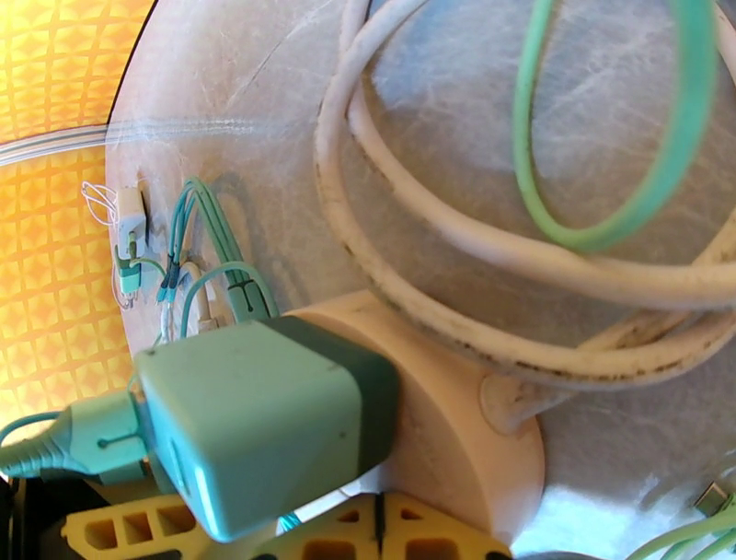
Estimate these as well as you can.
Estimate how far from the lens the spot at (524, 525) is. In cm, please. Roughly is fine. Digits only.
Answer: 8
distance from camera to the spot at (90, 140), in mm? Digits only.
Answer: 528
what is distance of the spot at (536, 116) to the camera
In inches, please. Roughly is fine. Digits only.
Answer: 3
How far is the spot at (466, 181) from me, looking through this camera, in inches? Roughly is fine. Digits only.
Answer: 4
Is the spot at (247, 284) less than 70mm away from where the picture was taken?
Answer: no
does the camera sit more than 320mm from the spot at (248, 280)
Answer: no
